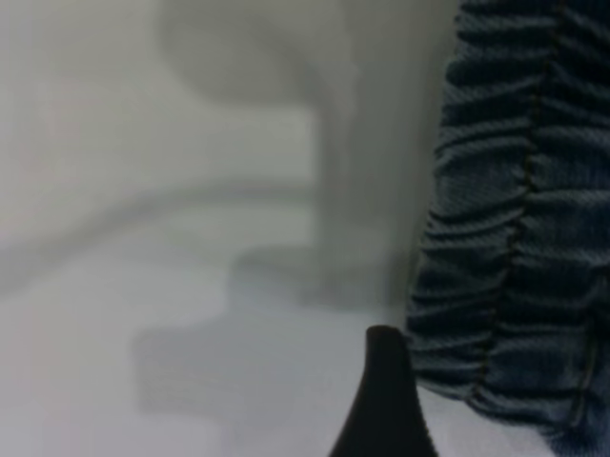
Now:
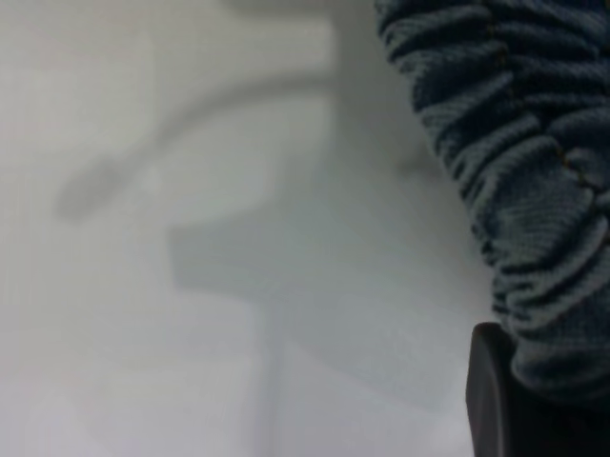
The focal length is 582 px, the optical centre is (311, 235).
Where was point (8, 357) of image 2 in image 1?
out of view
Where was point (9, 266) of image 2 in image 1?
out of view
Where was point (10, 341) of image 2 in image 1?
out of view
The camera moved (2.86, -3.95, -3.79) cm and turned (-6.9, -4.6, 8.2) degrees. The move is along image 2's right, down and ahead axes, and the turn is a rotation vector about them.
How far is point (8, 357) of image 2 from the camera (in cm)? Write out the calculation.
Match in image 1: out of view, so can't triangulate
Estimated depth ≈ 27.4 cm
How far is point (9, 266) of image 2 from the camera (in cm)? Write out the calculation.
Match in image 1: out of view, so can't triangulate
Estimated depth ≈ 26.3 cm
